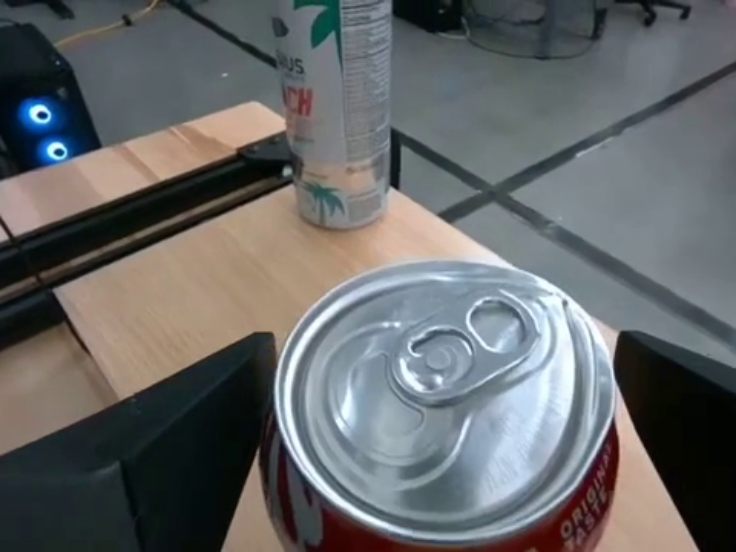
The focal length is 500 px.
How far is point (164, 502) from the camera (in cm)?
6.7
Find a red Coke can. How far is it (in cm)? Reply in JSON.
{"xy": [393, 468], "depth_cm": 8.2}
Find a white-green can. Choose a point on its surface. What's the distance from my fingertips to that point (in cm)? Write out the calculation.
Where the fingertips would meet: pixel (458, 358), depth ≈ 10.9 cm
White-green can: pixel (331, 32), depth ≈ 21.6 cm
Ahead = object depth - fingertip depth = 21.6 - 10.9 = 10.7 cm
Right of the fingertips ≈ -4.5 cm
Down from the fingertips ≈ -12.3 cm
Straight-line distance = sqrt(ahead^2 + right^2 + down^2) = sqrt(10.7^2 + (-4.5)^2 + (-12.3)^2) = 16.9 cm
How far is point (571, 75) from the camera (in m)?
2.69
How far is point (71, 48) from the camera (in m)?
2.70
